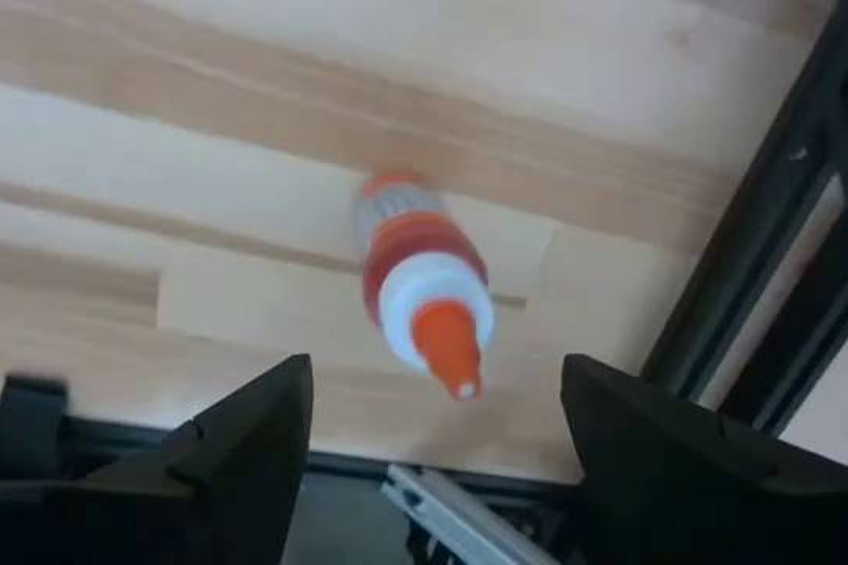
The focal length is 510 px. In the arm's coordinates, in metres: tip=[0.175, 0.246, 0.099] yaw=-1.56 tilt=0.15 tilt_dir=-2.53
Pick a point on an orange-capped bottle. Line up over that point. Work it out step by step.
Orange-capped bottle: pixel (420, 291)
Going straight down, the gripper lands at: (438, 371)
Error right in the image ≈ -0.002 m
Error up in the image ≈ 0.010 m
Image right, in the arm's axes = (cos(yaw), sin(yaw)) = (cos(-1.56), sin(-1.56)) = (0.011, -1.000)
Image up, in the arm's axes = (-sin(yaw), cos(yaw)) = (1.000, 0.011)
Move = error right * image right + error up * image up = -0.002 * (0.011, -1.000) + 0.010 * (1.000, 0.011) = (0.010, 0.002) m
Goal = tip + move = (0.175, 0.246) + (0.010, 0.002) = (0.185, 0.248) m
Length of the move = sqrt(0.010^2 + 0.002^2) = 0.010 m
Lined up to begin with (within 0.02 m)? 0.010 < 0.02, so yes
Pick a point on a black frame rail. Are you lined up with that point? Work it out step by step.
Black frame rail: pixel (767, 236)
Going straight down, the gripper lands at: (438, 371)
Error right in the image ≈ 0.158 m
Error up in the image ≈ -0.013 m, after correcting for the viewing angle (in raw pixels, the point is above the landing spot)
Image right, in the arm's axes = (cos(yaw), sin(yaw)) = (cos(-1.56), sin(-1.56)) = (0.011, -1.000)
Image up, in the arm's axes = (-sin(yaw), cos(yaw)) = (1.000, 0.011)
Move = error right * image right + error up * image up = 0.158 * (0.011, -1.000) + (-0.013) * (1.000, 0.011) = (-0.011, -0.158) m
Goal = tip + move = (0.175, 0.246) + (-0.011, -0.158) = (0.164, 0.088) m
Length of the move = sqrt((-0.011)^2 + (-0.158)^2) = 0.158 m
Lined up (within 0.02 m)? 0.158 >= 0.02, so no
